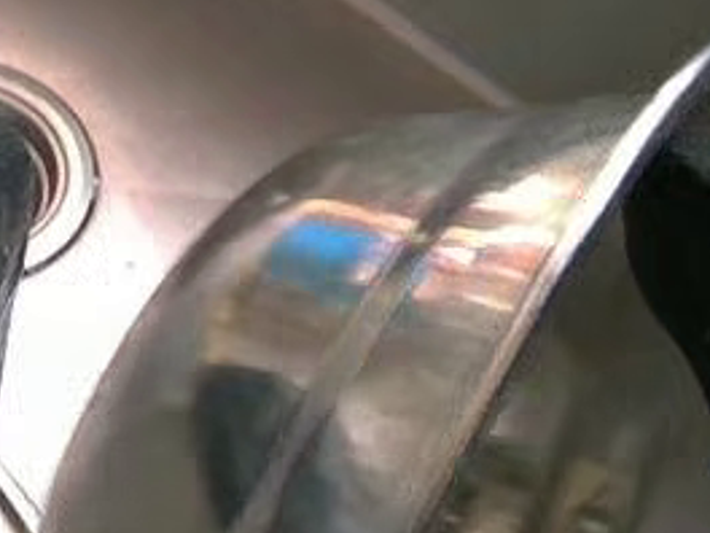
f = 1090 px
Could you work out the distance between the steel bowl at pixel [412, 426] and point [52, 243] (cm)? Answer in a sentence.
It comes to 33.2 cm.
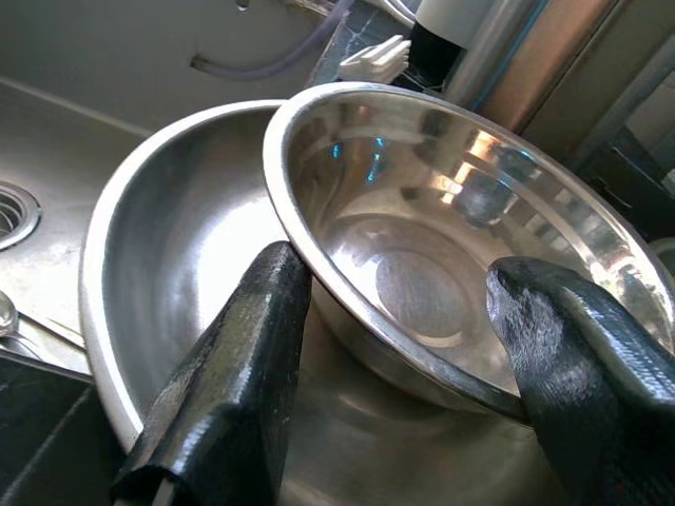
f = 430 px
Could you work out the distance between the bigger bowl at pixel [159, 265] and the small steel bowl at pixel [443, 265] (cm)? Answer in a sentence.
It comes to 10.4 cm.
